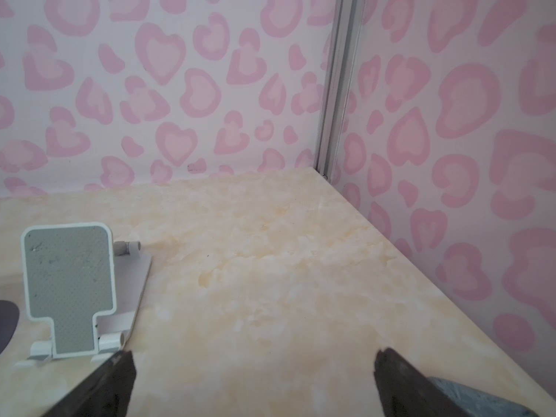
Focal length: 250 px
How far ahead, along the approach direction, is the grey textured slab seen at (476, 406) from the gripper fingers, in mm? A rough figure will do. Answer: 22 mm.
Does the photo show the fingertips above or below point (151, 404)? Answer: Above.
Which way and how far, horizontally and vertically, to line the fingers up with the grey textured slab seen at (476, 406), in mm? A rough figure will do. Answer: Right 134 mm; down 70 mm.
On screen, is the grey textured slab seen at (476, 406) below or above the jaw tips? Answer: Below.
